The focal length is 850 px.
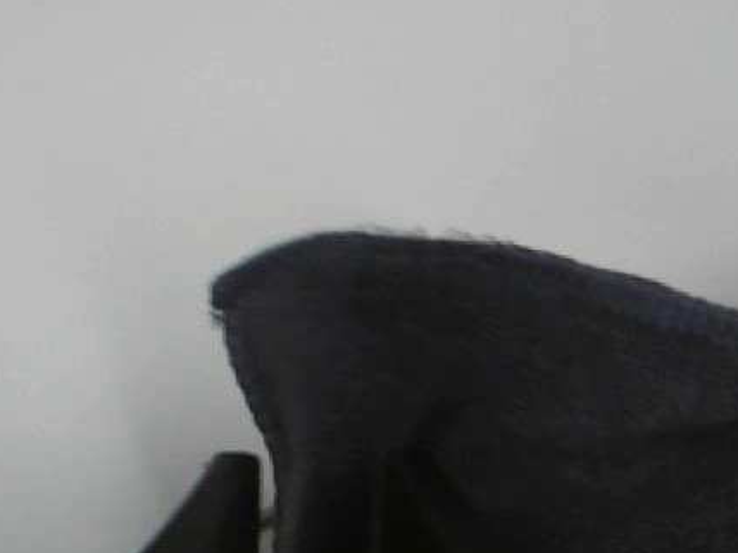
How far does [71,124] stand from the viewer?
23.8 cm

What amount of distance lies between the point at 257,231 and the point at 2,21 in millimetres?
118

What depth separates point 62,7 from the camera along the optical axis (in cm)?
26.8

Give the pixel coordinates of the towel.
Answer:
(545, 397)

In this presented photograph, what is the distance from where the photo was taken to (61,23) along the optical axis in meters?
0.263

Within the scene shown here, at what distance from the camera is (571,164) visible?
237 millimetres

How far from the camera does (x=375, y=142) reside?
239 mm

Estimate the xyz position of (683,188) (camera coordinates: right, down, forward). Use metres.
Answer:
(0.083, -0.023, 0.233)

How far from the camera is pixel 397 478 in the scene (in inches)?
4.21

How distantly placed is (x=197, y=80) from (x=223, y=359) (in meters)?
0.096

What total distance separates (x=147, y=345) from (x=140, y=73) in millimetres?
95

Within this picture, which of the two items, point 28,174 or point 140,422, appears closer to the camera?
point 140,422

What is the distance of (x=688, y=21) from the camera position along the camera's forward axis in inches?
10.74

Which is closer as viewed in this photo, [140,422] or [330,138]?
[140,422]

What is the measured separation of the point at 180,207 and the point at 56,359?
52 millimetres

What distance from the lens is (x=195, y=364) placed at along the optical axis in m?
0.196

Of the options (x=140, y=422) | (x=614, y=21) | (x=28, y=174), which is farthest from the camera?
(x=614, y=21)

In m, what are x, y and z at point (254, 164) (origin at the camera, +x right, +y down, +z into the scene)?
(-0.032, -0.031, 0.232)
